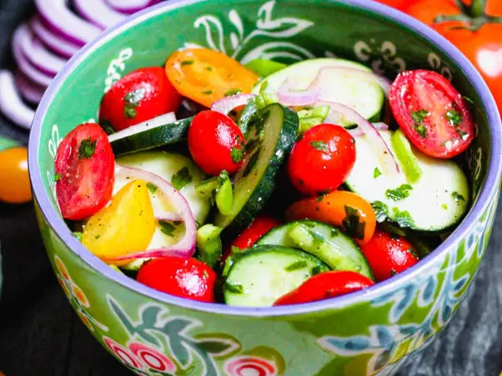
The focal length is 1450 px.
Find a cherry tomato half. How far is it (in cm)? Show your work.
Location: (325, 288)
Opposite edges: (274, 301), (369, 278)
Apparent size = sqrt((369 - 274)**2 + (301 - 278)**2) = 98 px
Physical size ~ 2.9 cm
Distance from the camera = focal length * physical size / apparent size = 1450 * 2.9 / 98 = 42.9 cm
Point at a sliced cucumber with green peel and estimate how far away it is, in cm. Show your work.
Location: (259, 164)
Opposite edges: (231, 234), (283, 106)
Apparent size = sqrt((283 - 231)**2 + (234 - 106)**2) = 138 px
Physical size ~ 4.5 cm
Distance from the camera = focal length * physical size / apparent size = 1450 * 4.5 / 138 = 47.3 cm
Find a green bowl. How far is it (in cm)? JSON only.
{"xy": [266, 335], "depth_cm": 42.6}
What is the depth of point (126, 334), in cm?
44.4
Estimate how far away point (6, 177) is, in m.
0.562
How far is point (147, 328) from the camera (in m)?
0.435
